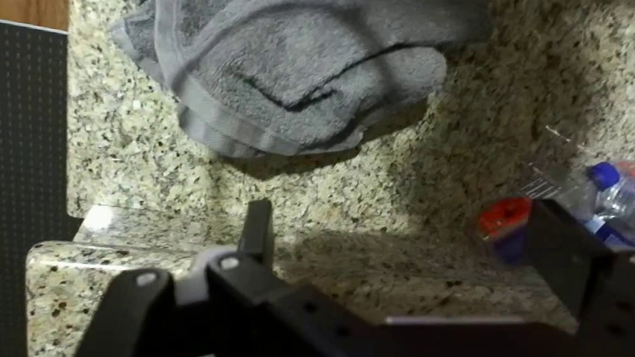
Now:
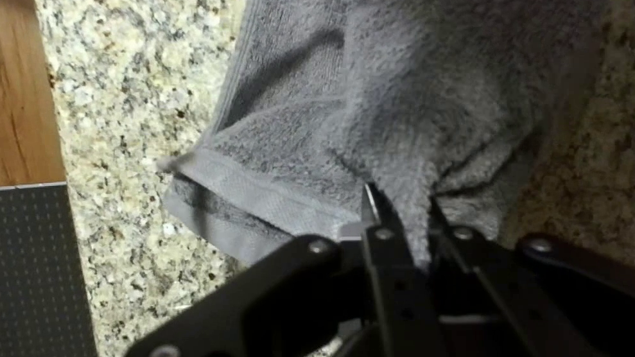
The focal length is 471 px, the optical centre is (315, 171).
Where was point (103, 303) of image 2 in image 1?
[79, 143]
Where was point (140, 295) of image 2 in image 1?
[107, 144]
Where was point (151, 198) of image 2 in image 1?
[129, 80]
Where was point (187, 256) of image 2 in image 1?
[146, 126]
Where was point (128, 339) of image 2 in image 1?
[92, 171]
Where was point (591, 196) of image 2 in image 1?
[424, 154]
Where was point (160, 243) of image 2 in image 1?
[129, 112]
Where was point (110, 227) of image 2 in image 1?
[95, 93]
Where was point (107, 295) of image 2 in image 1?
[83, 138]
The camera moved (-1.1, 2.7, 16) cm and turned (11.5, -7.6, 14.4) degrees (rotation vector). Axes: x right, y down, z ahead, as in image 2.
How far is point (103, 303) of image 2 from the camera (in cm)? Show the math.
In image 1: (79, 143)
Lens distortion: small
Corrected for the turn = (79, 143) rotated by (-11.5, 7.6, -14.4) degrees = (161, 286)
Disparity in x = 161 − 103 = 58 px
Pixels from centre = 161 − 315 = -154 px
Depth = (focal length × move right − pixels from centre × move ahead) ÷ disparity = (471 × (-1.1) − (-154) × 16) ÷ 58 = (-518.1 − (-2464)) ÷ 58 = 1945.9 ÷ 58 = 33.6 cm
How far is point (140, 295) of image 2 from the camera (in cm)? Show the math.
In image 1: (107, 144)
Lens distortion: small
Corrected for the turn = (107, 144) rotated by (-11.5, 7.6, -14.4) degrees = (186, 281)
Disparity in x = 186 − 140 = 46 px
Pixels from centre = 186 − 315 = -129 px
Depth = (focal length × move right − pixels from centre × move ahead) ÷ disparity = (471 × (-1.1) − (-129) × 16) ÷ 46 = (-518.1 − (-2064)) ÷ 46 = 1545.9 ÷ 46 = 33.6 cm
